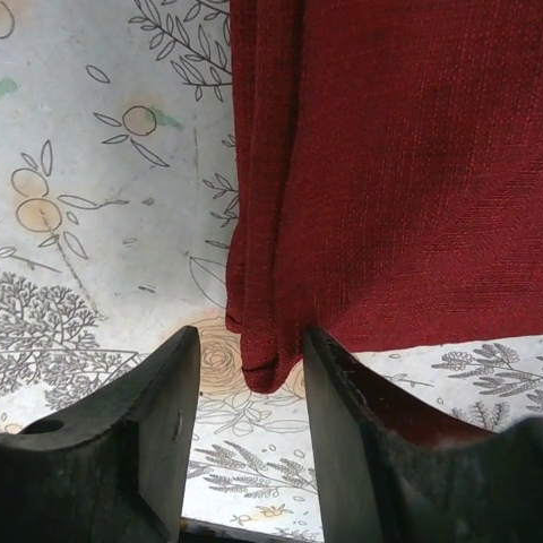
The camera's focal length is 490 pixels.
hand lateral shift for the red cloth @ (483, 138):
59 millimeters right
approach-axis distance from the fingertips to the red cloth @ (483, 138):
25 millimeters
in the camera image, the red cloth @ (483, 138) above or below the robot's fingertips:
above
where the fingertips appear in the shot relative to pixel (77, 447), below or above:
above
